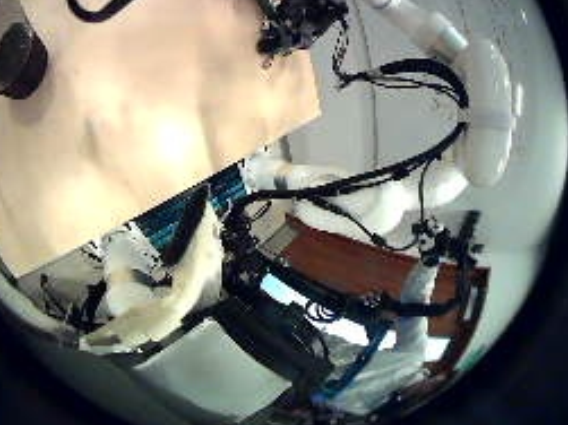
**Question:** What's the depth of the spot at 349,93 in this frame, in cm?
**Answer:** 88.1 cm.

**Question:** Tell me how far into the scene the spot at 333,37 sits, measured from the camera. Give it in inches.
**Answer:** 25.1 in.

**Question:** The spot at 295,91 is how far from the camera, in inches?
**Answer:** 19.9 in.

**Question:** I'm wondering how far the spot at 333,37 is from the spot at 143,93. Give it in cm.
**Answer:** 109.3 cm.

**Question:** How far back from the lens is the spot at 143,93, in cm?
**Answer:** 20.0 cm.

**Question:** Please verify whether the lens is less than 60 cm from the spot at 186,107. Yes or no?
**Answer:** Yes.

